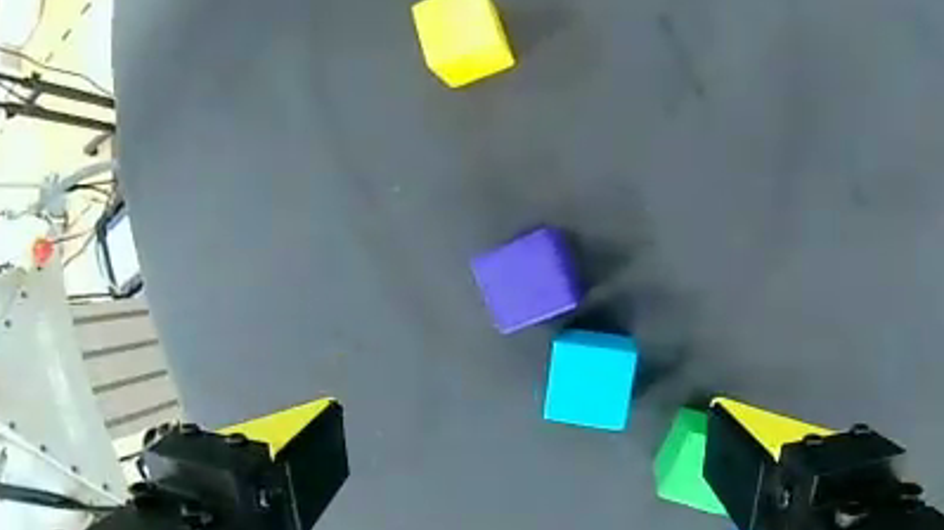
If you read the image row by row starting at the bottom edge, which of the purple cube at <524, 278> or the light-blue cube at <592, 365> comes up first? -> the light-blue cube
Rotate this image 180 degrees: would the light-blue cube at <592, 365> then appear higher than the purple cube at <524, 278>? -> yes
